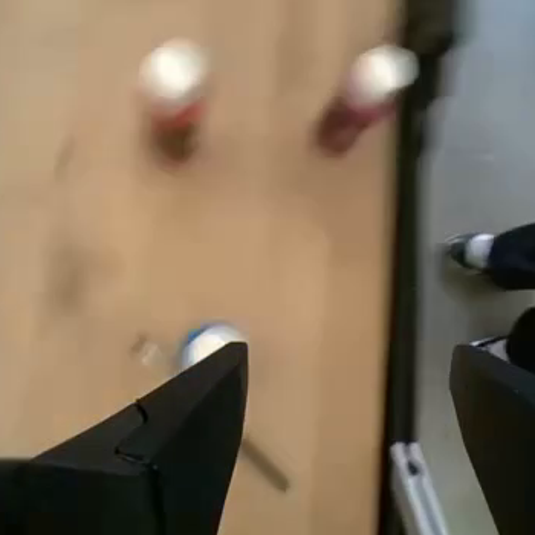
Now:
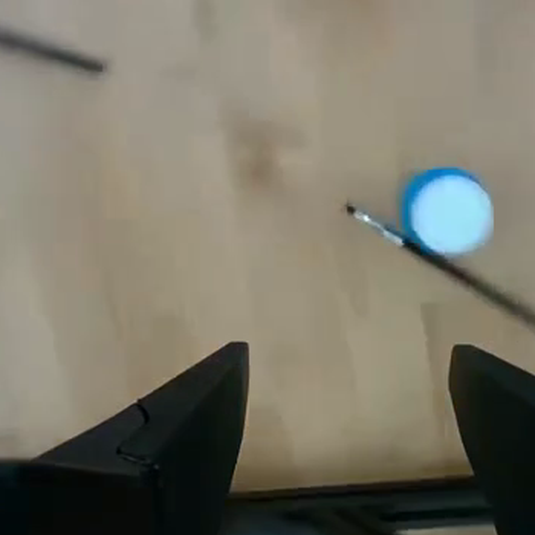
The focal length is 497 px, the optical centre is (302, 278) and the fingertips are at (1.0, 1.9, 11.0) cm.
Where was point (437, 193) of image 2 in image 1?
[210, 335]
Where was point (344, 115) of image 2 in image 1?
[156, 264]
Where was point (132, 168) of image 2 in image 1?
out of view
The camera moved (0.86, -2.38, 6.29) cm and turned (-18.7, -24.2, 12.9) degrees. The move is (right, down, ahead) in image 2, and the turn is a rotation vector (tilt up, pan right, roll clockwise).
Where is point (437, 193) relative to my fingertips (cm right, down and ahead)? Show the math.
Match in image 1: (210, 335)
Lens distortion: small
Without the rotation = (210, 335) rotated by (18.7, 24.2, -12.9) degrees = (420, 165)
Shift in y = 165 - 193 = -28 px
Pixels from centre = 165 - 278 = -113 px
Depth = (focal length * move down - pixels from centre * move ahead) / shift = (497 * (-2.38) - (-113) * 6.29) / (-28) = (-1182.86 - (-710.77)) / (-28) = -472.09 / (-28) = 16.9 cm
Right of the camera = (x - centre x) * depth / focal length = (437 - 302) * 16.9 / 497 = 4.6 cm
Down from the camera = (y - centre y) * depth / focal length = (193 - 278) * 16.9 / 497 = -2.9 cm
From the fingertips = (right, down, depth) - fingertips = (4.6, -2.9, 16.9) - (1.0, 1.9, 11.0) = (3.6, -4.8, 5.9) cm
If I closed now, would that point be between the fingertips? no
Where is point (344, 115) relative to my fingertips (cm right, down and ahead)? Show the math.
Match in image 1: (156, 264)
Lens distortion: small
Without the rotation = (156, 264) rotated by (18.7, 24.2, -12.9) degrees = (350, 107)
Shift in y = 107 - 115 = -8 px, too small to triangulate
Estimated depth ~ 26.6 cm
Right of the camera = (x - centre x) * depth / focal length = (344 - 302) * 26.6 / 497 = 2.2 cm
Down from the camera = (y - centre y) * depth / focal length = (115 - 278) * 26.6 / 497 = -8.7 cm
From the fingertips = (right, down, depth) - fingertips = (2.2, -8.7, 26.6) - (1.0, 1.9, 11.0) = (1.2, -10.6, 15.6) cm
If I closed now, would that point be between the fingertips? no
